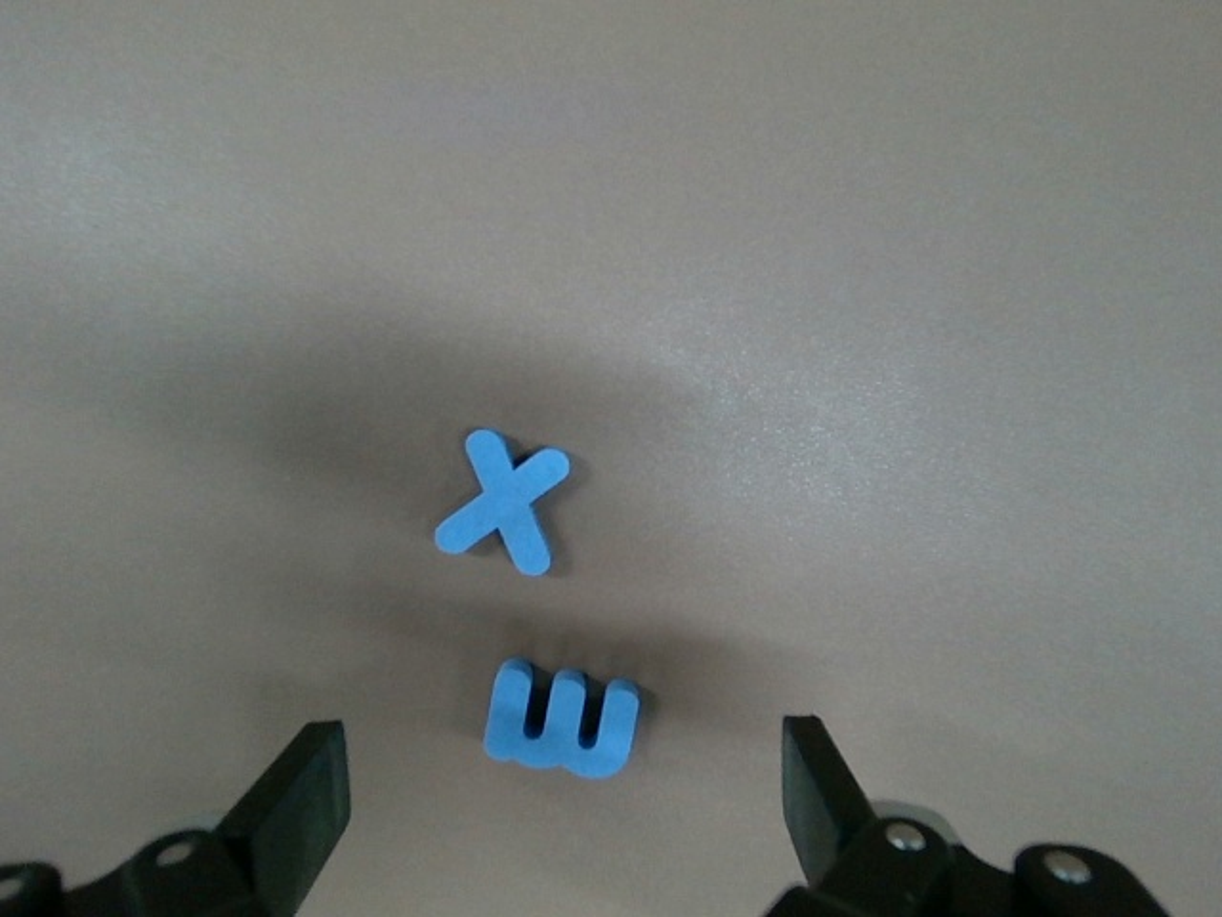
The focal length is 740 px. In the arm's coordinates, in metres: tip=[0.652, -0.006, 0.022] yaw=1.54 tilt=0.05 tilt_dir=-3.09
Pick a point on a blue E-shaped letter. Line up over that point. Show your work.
Blue E-shaped letter: at (566, 719)
Where the gripper would land: (571, 693)
Offset right in the image: about -0.002 m
Offset up in the image: about -0.006 m
Image right, in the arm's axes = (cos(yaw), sin(yaw)) = (cos(1.54), sin(1.54)) = (0.031, 1.000)
Image up, in the arm's axes = (-sin(yaw), cos(yaw)) = (-1.000, 0.031)
Move = offset right * image right + offset up * image up = -0.002 * (0.031, 1.000) + (-0.006) * (-1.000, 0.031) = (0.006, -0.002) m
New position = tip + move = (0.652, -0.006) + (0.006, -0.002) = (0.658, -0.008) m
Length of the move = sqrt(0.006^2 + (-0.002)^2) = 0.006 m
Lined up to begin with (within 0.02 m)? 0.006 < 0.02, so yes
